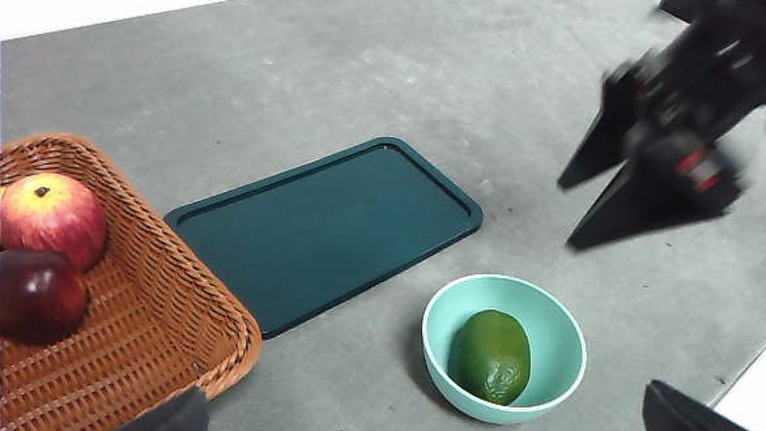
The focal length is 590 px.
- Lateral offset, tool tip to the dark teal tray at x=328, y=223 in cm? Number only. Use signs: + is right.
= -9.4
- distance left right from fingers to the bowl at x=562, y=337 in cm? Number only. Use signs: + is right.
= 10.2
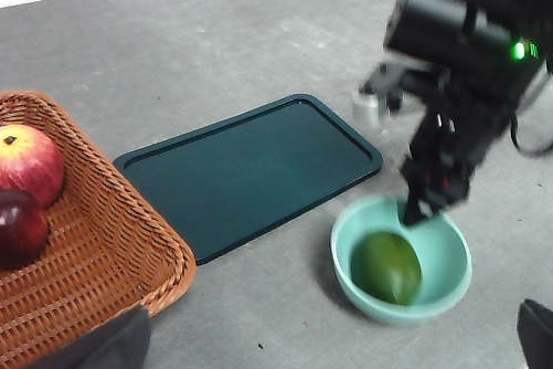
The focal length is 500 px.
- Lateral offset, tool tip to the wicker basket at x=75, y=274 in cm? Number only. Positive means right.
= -22.0
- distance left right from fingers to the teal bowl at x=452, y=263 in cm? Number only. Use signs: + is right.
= 10.3
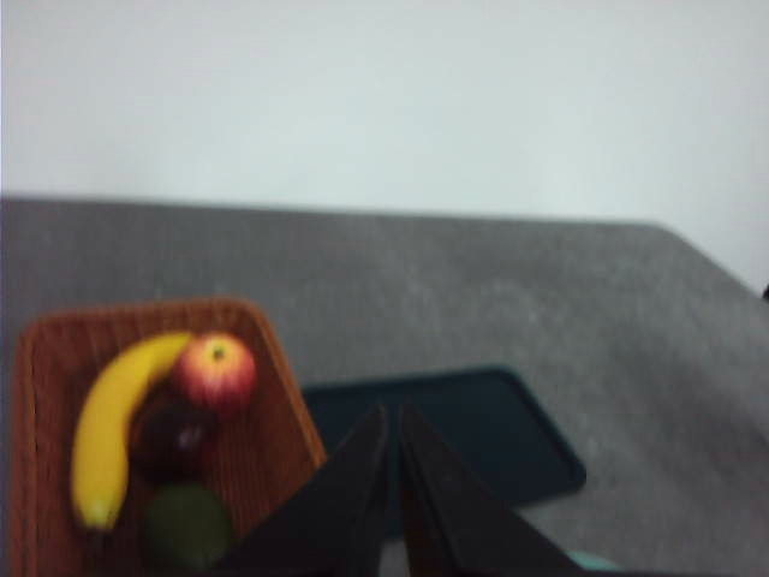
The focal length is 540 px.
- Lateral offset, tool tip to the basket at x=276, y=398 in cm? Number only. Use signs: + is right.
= -9.8
